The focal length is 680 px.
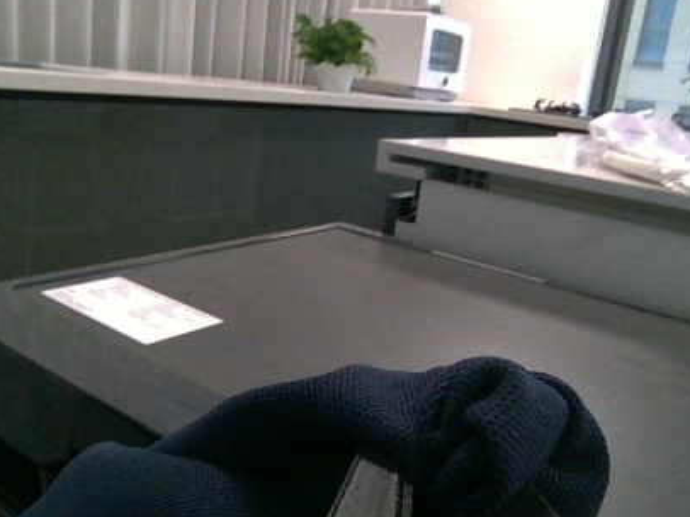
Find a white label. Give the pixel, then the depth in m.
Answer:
(133,306), 0.532 m

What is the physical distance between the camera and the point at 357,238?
86.4cm

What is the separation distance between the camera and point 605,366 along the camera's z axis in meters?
0.543

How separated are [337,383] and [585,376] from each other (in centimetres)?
47.2

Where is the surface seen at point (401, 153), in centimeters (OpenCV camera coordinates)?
(7.5, -13.7, 88.7)

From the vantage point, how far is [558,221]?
77.9cm

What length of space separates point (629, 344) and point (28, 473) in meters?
0.489

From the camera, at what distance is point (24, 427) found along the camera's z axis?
16.55 inches

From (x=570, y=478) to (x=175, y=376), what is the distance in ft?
1.191

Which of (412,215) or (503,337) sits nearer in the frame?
(503,337)

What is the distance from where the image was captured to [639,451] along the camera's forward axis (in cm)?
41.2

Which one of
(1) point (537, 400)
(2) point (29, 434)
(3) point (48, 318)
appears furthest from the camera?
(3) point (48, 318)

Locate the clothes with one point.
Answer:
(311, 463)

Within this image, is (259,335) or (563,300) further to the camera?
(563,300)

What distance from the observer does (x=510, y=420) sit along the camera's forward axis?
0.260ft

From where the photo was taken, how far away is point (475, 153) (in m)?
0.847

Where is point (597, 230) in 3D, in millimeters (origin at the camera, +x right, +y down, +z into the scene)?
(282, -32, 754)

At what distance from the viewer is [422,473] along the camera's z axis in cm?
8.0

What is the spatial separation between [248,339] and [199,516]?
405mm
